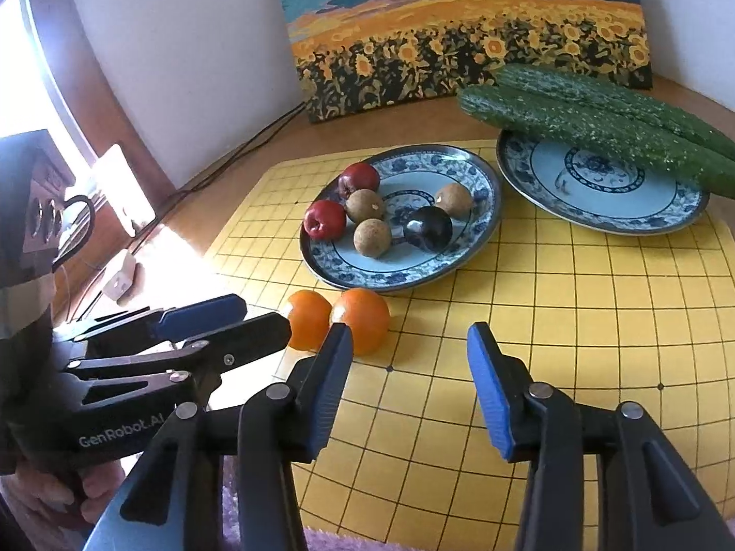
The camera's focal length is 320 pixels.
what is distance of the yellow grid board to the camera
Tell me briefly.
Around 130 mm.
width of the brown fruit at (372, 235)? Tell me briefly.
It measures about 24 mm.
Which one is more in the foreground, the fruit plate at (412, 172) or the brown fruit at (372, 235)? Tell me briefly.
The brown fruit is in front.
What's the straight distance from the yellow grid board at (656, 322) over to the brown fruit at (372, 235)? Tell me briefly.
I get 176 mm.
